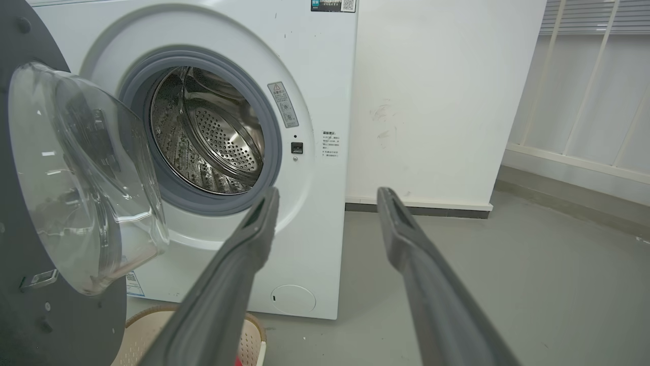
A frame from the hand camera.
State how much farther from the camera the spot at <383, 174> is than the spot at <101, 82>. In cm, please.
62.3
I'm trying to tell which is farther from the camera, the spot at <332, 82> or the spot at <555, 24>.
spot at <555, 24>
Is the gap between the camera and the spot at <592, 135> smaller than 58 centimetres? True or false?
False.
What is the distance between the camera and the spot at <358, 185>? In cm, please.
112.5
The spot at <510, 234> is how far from the camera? In cm, please.
102.1
